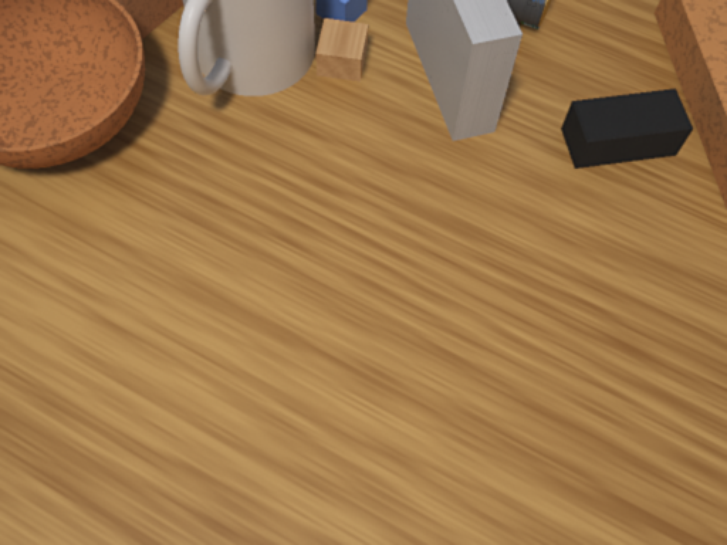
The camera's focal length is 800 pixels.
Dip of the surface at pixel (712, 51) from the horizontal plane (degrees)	1 deg
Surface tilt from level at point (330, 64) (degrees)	90 deg
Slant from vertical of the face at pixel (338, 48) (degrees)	88 deg
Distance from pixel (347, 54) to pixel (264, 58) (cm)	5.1cm
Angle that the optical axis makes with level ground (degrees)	63 deg
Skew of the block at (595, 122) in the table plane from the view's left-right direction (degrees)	10 deg
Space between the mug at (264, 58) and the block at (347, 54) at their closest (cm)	0.4cm
